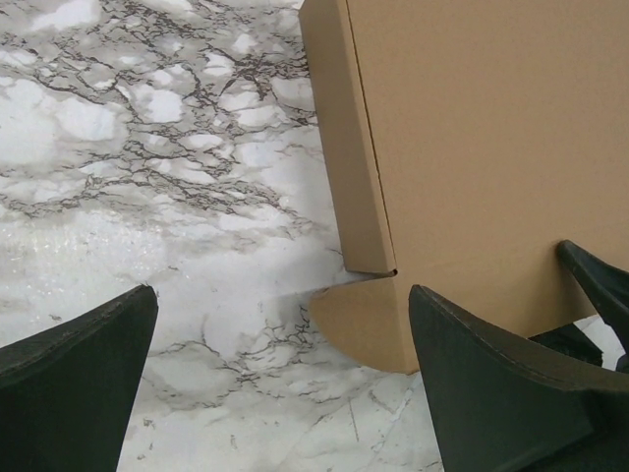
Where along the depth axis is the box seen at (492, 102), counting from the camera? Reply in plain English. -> Depth: 26.4 cm.
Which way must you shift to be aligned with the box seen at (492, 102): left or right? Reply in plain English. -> That's right.
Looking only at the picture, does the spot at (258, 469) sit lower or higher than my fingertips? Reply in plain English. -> In the picture, the spot at (258, 469) appears lower than the fingertips.
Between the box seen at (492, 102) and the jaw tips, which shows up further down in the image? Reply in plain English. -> In the image, the jaw tips appear further down.
